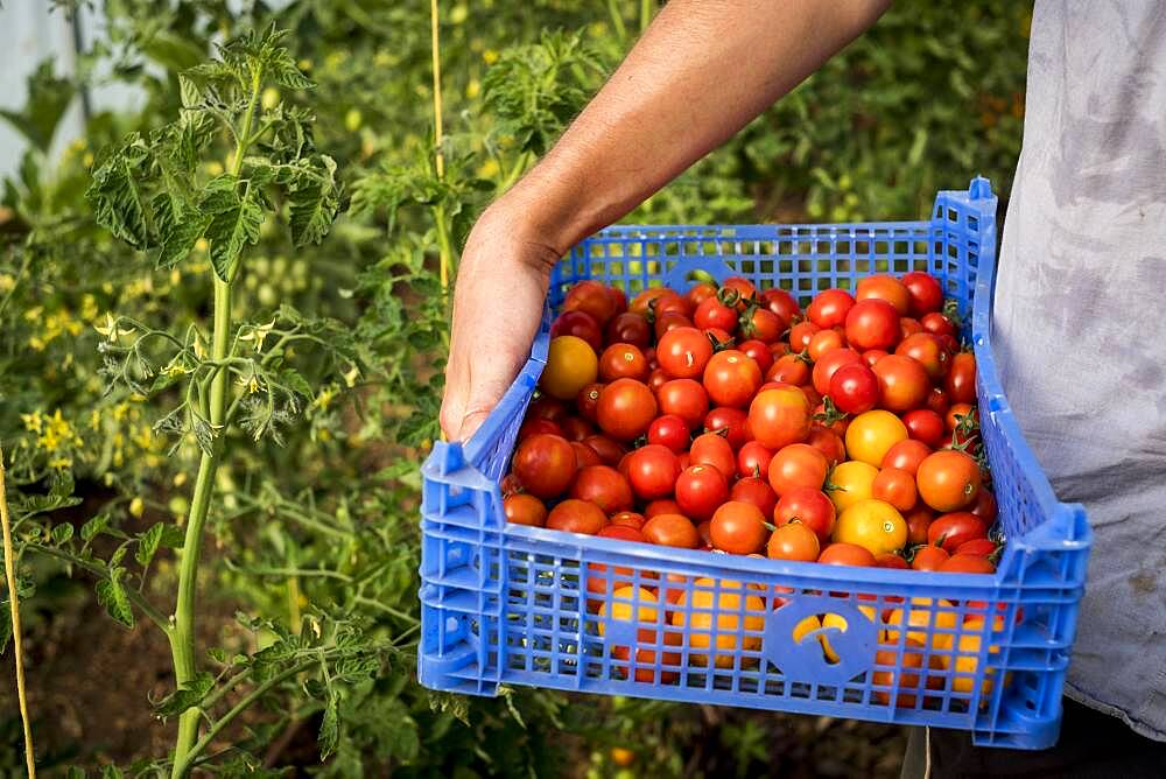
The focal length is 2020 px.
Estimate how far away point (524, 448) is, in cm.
101.8
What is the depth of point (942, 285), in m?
1.195
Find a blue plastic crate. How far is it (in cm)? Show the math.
Position in the image: (758, 598)
Edge pixels: (422, 556), (1084, 519)
Span in the image = √((1084 − 422)² + (556 − 519)²) = 663 px
True span ≈ 30.0 cm
Distance = focal length × true span ÷ span in the image = 2020 × 30.0 ÷ 663 = 91.4 cm
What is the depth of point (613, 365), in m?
1.110
